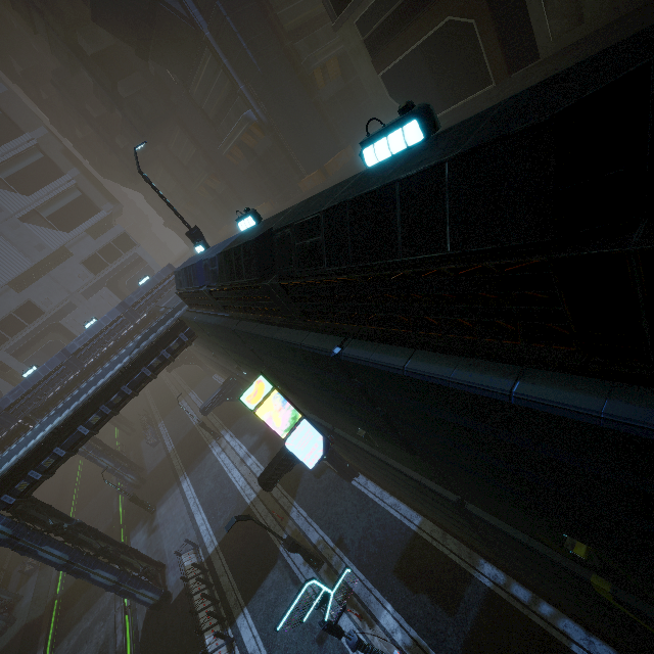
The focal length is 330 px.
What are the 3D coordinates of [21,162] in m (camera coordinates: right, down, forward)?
(-41.39, -22.26, 44.38)

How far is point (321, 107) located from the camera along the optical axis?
2377 centimetres

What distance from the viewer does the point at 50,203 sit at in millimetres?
46312

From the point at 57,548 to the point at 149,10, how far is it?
107 ft

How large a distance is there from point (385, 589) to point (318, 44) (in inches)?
1287

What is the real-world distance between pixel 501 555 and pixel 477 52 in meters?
18.9

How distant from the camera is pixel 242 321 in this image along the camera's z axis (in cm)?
1095

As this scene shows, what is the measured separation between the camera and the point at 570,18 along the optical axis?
1148 centimetres

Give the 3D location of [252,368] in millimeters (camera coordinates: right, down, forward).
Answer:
(-3386, 1892, 14945)

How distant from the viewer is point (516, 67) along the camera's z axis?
44.1 ft

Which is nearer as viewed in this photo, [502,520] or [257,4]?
[502,520]

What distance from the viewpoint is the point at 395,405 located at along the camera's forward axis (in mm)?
5855

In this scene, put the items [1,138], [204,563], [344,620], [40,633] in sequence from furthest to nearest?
[1,138] > [40,633] > [204,563] > [344,620]

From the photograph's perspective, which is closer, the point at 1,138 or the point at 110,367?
the point at 110,367

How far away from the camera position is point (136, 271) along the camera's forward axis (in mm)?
52250

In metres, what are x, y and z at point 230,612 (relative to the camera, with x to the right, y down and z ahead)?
(-4.98, 14.74, 16.88)

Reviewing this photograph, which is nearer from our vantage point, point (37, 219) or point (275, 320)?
point (275, 320)

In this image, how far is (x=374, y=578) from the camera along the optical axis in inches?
556

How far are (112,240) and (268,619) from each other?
5362 cm

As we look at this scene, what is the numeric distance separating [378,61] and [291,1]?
11.4m

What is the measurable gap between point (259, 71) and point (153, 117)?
15084 millimetres

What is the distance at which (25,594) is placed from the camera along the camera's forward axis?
30078 millimetres

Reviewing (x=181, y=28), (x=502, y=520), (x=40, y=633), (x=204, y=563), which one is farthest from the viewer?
(x=40, y=633)
